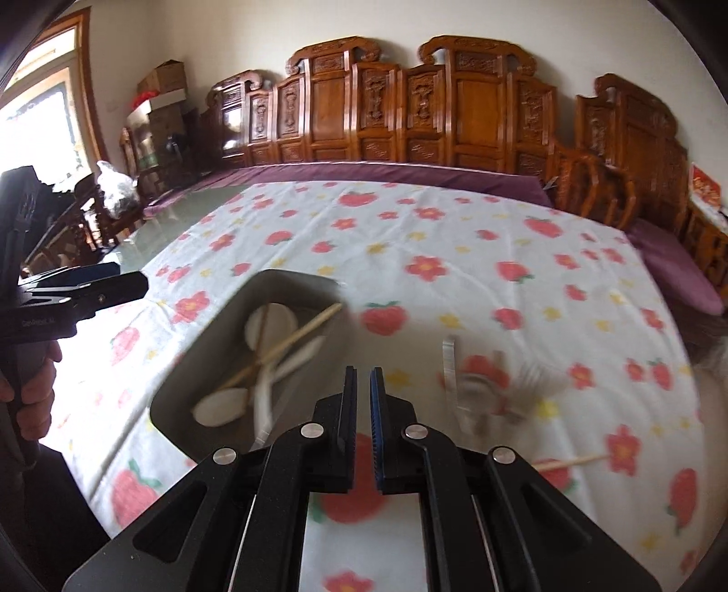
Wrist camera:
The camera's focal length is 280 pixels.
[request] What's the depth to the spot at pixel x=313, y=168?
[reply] ~45.9 in
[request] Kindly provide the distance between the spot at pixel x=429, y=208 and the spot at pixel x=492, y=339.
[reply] ~12.5 in
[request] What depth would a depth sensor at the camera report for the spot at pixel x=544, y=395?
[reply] ~8.5 in
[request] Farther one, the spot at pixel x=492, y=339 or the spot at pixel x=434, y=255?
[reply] The spot at pixel x=434, y=255
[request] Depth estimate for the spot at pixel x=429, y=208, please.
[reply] ~19.7 in
